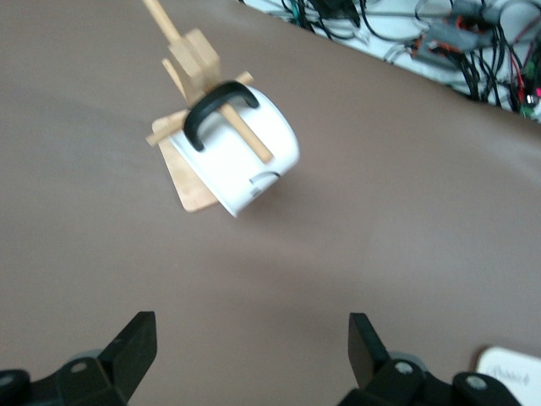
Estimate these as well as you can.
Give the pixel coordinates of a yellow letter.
Not visible

